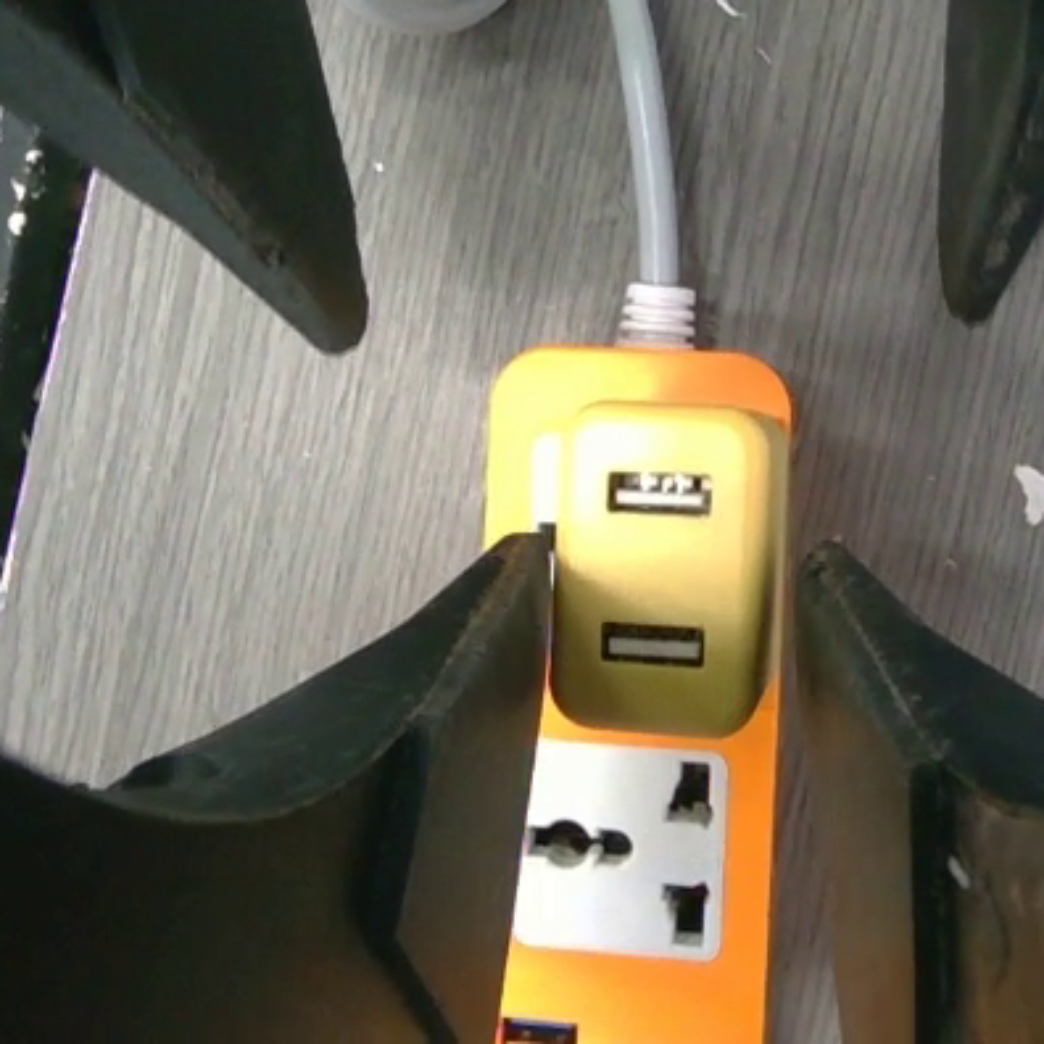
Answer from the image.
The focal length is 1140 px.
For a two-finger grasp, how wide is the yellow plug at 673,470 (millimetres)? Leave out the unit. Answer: 26
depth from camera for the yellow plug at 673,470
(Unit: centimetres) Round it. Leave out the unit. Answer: 14
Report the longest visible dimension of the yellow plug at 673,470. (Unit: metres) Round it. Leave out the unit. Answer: 0.04
